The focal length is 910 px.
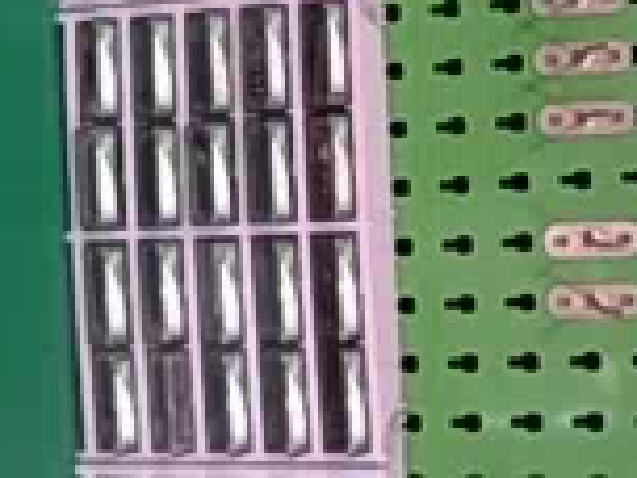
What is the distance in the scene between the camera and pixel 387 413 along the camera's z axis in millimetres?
688

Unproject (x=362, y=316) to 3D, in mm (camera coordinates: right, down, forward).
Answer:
(30, 52, 628)

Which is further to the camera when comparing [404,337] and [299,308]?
[404,337]

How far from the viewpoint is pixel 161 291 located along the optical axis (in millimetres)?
659

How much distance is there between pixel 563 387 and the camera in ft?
2.488

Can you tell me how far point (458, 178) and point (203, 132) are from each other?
0.237m

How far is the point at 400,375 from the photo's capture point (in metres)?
0.783

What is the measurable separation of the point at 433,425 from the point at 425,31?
33.4 cm

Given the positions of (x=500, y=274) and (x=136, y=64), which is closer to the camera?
(x=136, y=64)

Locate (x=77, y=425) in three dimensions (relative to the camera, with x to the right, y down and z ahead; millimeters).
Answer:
(-177, 136, 684)

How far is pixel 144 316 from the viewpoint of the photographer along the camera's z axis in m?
0.662

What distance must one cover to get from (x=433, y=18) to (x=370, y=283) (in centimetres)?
25.4

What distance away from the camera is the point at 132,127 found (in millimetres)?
651

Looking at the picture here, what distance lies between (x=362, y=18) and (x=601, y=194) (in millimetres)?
255

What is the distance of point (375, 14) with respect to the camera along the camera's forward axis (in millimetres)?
722

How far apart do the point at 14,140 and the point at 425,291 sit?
0.356 m

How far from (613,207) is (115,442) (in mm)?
431

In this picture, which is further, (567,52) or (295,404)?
(567,52)

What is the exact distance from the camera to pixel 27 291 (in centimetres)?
62.5

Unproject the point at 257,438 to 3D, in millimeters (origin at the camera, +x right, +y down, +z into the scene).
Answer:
(-42, 138, 650)

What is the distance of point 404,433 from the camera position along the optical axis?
0.785 m
